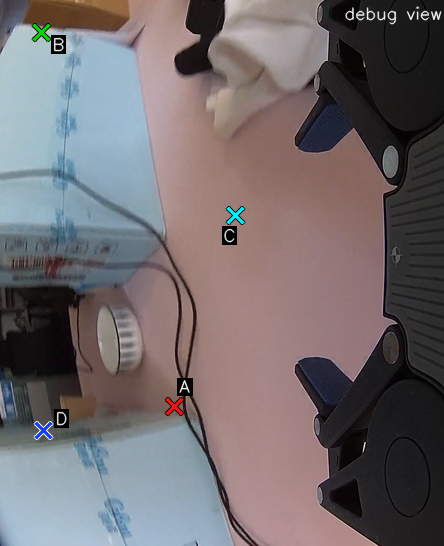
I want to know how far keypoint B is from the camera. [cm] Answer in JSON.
{"answer_cm": 40.2}

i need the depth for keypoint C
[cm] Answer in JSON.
{"answer_cm": 31.0}

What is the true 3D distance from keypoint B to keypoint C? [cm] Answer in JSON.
{"answer_cm": 54.6}

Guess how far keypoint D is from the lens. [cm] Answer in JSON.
{"answer_cm": 30.6}

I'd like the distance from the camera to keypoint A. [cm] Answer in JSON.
{"answer_cm": 41.0}

